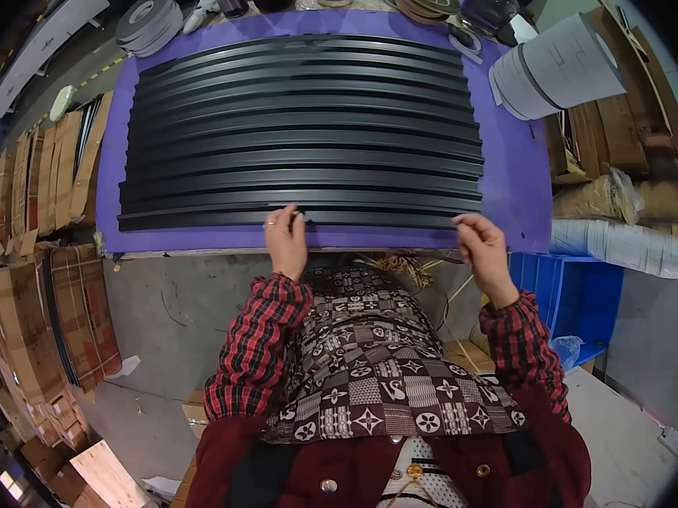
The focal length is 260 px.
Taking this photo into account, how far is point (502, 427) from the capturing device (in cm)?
15.8

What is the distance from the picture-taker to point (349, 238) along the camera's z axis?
50.7 centimetres

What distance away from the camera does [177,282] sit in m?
1.211

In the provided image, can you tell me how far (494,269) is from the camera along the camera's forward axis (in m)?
0.291

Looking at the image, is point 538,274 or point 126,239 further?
point 538,274

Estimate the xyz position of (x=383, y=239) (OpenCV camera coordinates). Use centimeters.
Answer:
(8.8, -2.9, 51.0)

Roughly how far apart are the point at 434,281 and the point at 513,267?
48.0 centimetres

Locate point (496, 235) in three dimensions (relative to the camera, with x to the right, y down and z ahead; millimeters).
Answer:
(205, -26, 293)

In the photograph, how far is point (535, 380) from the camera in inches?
9.69

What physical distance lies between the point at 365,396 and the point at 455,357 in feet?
3.688

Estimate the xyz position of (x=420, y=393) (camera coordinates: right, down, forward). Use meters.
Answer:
(0.073, 0.123, 0.200)

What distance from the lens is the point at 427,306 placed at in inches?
49.42

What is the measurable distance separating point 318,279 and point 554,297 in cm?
103.0

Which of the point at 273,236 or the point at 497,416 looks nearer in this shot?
the point at 497,416

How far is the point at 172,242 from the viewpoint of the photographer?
49.8 cm

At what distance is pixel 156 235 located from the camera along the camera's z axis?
49.0cm

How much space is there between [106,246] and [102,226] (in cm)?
5.3

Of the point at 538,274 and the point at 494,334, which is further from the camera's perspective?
the point at 538,274

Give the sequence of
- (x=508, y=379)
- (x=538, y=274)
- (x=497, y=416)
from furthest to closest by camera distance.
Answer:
(x=538, y=274) → (x=508, y=379) → (x=497, y=416)

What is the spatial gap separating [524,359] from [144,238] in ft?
2.475

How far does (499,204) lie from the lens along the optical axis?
478 mm

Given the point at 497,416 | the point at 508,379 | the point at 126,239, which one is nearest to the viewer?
the point at 497,416

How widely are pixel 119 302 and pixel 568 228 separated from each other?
8.687 ft
